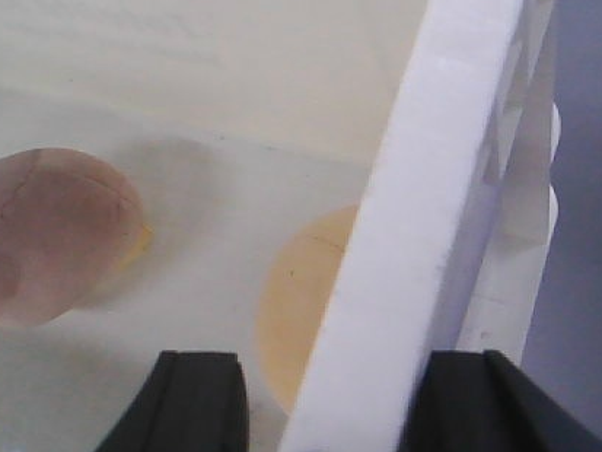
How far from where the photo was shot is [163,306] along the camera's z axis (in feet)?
1.14

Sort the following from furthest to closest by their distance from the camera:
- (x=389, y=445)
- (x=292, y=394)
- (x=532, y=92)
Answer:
(x=292, y=394) > (x=532, y=92) > (x=389, y=445)

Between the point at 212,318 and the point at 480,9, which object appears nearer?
the point at 480,9

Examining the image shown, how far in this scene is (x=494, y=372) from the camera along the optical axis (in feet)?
0.33

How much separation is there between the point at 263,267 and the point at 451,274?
9.52 inches

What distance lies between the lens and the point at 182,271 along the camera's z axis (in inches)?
13.81

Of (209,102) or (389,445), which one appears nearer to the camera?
(389,445)

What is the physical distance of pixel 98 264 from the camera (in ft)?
1.03

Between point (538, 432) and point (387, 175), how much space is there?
0.129 ft

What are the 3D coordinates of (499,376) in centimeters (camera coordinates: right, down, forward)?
(2.7, 2.1, 9.8)

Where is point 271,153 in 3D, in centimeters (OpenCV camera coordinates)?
(-1.5, -3.7, 36.9)

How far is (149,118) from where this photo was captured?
0.40m

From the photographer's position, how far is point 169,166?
0.38 meters

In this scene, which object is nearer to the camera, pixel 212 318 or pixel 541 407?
pixel 541 407

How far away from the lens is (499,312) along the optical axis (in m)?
0.31

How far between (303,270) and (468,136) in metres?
0.25

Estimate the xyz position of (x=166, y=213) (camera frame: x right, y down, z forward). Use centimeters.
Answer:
(-6.7, -0.6, 36.6)

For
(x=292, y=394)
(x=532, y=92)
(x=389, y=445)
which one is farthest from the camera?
(x=292, y=394)

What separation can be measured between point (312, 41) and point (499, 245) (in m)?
0.12

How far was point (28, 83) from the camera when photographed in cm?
41.2

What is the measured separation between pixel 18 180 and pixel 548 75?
253mm

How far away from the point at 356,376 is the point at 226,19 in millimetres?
218

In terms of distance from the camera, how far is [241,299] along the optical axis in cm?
33.6
